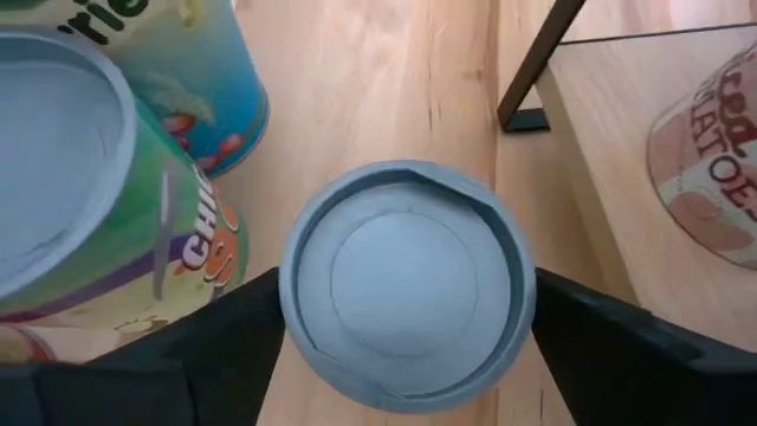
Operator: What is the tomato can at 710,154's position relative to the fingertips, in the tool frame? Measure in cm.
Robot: right 8.1, up 3.5, forward 0.6
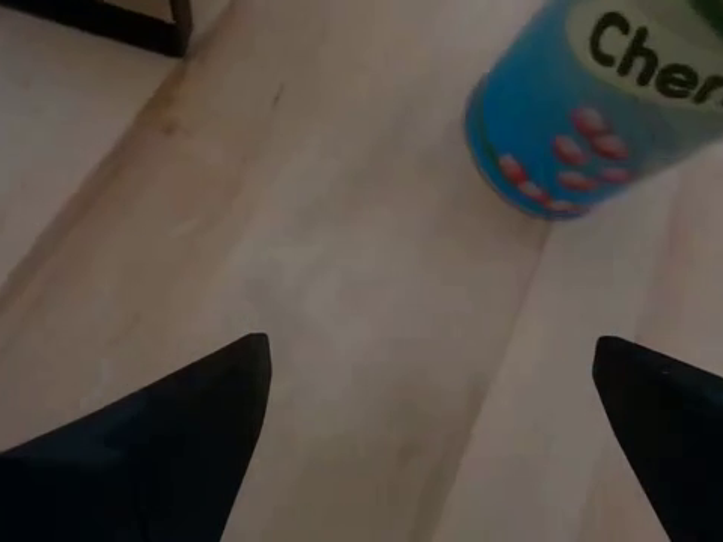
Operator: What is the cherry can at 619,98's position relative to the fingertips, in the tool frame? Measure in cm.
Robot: right 4.4, up 5.6, forward 3.0
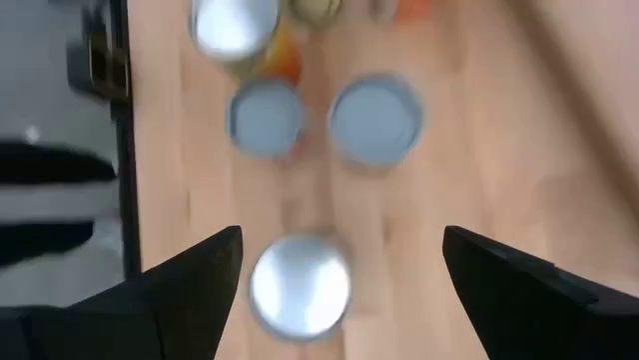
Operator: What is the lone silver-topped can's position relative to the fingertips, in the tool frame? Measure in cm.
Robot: left 2.1, down 7.4, forward 6.8
